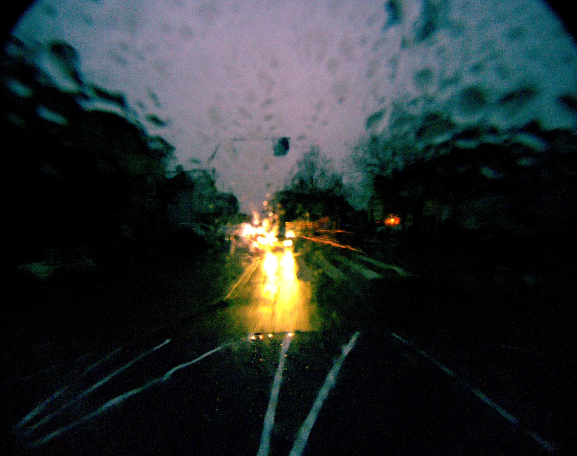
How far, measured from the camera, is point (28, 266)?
449 centimetres

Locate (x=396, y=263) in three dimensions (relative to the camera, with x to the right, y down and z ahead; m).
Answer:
(4.22, 1.33, 8.01)

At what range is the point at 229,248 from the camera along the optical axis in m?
15.9

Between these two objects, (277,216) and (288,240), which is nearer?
(288,240)

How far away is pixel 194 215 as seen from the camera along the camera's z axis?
2379cm

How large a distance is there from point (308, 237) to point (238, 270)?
18.4 m

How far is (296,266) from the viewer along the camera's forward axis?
8.51 meters

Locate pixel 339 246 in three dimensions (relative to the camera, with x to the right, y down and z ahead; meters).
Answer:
(3.64, 1.20, 14.80)

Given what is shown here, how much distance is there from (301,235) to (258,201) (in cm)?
1938

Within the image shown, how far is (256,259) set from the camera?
1075 cm

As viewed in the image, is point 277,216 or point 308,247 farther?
point 277,216

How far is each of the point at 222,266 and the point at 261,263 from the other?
1.87 metres

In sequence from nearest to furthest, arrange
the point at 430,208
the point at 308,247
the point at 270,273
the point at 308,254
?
the point at 270,273 → the point at 308,254 → the point at 308,247 → the point at 430,208

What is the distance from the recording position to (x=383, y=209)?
1855 inches

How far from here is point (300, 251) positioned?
1323 cm

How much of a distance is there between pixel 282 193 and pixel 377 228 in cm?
4407

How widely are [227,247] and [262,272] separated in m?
10.1

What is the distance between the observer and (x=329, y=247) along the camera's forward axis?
14804 millimetres

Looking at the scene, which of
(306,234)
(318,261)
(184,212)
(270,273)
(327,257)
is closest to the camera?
(270,273)

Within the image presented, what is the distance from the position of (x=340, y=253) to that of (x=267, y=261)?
4.48 meters

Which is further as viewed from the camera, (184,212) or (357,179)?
(184,212)

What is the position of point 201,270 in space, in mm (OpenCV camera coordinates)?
(-3391, 1566, 7814)

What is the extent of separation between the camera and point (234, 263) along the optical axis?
9.47 metres
